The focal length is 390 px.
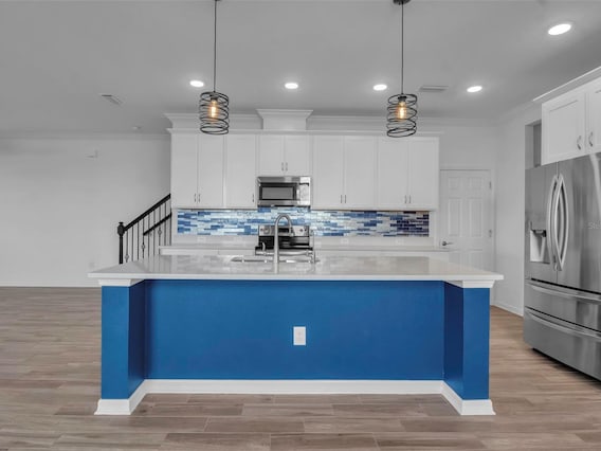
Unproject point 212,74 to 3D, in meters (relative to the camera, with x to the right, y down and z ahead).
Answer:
(-0.93, -1.59, 4.08)

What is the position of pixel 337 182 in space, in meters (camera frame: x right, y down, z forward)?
(0.51, -0.61, 5.54)

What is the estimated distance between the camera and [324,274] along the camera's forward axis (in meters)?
2.48

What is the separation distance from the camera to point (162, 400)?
2634mm

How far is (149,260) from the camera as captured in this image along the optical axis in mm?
3059

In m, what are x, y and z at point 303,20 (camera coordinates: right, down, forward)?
(0.02, -1.58, 3.03)

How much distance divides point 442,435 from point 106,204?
6.59 meters

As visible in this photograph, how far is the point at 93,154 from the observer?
272 inches

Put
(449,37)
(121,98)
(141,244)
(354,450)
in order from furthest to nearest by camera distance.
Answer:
(141,244) > (121,98) > (449,37) > (354,450)

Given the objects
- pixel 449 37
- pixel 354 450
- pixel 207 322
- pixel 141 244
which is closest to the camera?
pixel 354 450

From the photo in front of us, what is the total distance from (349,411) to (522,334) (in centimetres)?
295

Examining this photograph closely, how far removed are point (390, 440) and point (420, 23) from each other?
116 inches

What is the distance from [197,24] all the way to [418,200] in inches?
148

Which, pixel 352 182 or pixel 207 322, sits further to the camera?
pixel 352 182

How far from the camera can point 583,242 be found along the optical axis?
3.18 meters

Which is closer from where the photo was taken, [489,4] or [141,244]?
[489,4]

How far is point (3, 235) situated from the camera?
694 cm

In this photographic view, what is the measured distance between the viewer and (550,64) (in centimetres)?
390

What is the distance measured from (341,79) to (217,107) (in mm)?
1855

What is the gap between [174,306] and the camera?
2.77 meters

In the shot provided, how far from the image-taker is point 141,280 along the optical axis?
2.60m

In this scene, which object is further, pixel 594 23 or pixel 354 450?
pixel 594 23

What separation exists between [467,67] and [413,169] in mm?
1809
